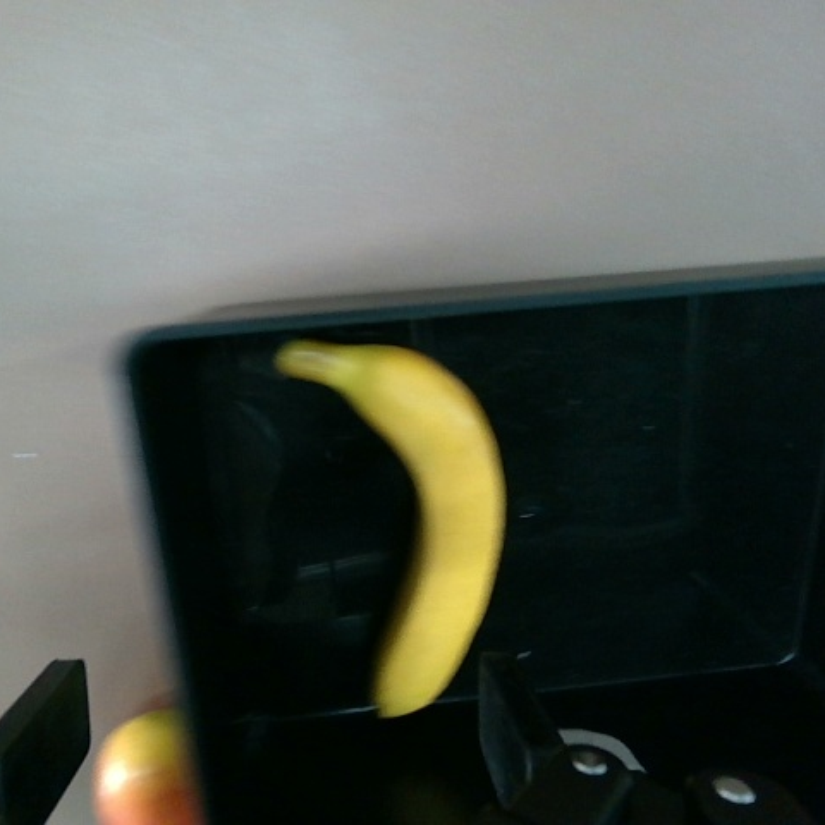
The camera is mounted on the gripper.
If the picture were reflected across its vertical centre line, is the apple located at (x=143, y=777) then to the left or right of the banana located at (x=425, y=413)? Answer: Right.
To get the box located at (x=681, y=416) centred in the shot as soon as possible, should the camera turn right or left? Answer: Right.
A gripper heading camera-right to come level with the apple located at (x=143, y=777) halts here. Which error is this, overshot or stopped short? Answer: Overshot.
